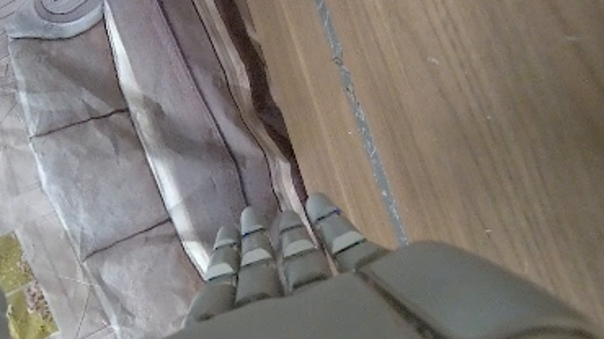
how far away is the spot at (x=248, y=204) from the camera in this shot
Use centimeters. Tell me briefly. Around 56.4 centimeters.
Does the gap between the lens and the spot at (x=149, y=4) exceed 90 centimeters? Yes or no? no
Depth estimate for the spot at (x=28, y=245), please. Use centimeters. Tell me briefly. About 43.3 centimeters from the camera.
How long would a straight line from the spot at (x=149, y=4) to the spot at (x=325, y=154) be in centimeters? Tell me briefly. Just about 35.5 centimeters.
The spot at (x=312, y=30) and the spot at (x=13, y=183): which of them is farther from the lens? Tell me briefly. The farther one is the spot at (x=13, y=183).
